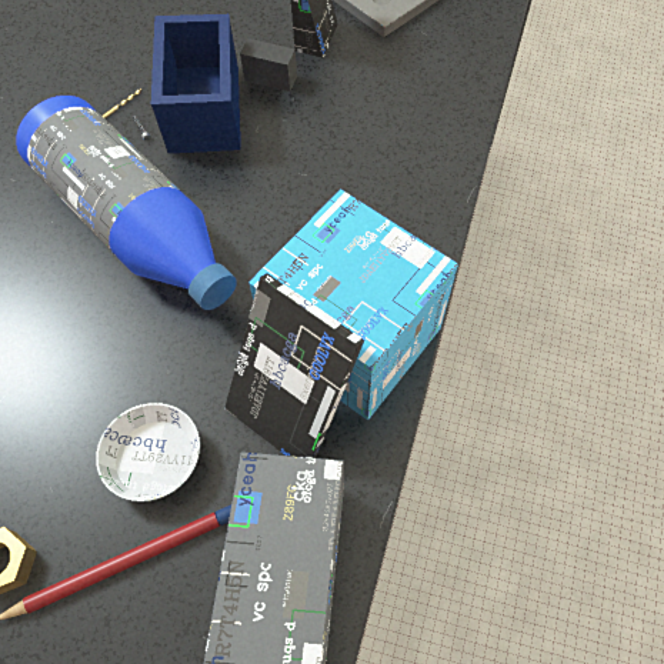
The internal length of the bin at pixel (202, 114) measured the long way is 79 millimeters.
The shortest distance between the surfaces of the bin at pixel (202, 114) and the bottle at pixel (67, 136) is 27 millimeters.
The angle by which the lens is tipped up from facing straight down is 26°.
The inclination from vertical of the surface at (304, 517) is 90°.
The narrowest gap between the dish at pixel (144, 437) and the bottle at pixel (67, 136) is 68 millimeters.
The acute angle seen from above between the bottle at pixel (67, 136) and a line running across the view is 47°.
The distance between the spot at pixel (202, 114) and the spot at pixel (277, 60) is 91 millimeters.
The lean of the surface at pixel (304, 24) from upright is 0°.
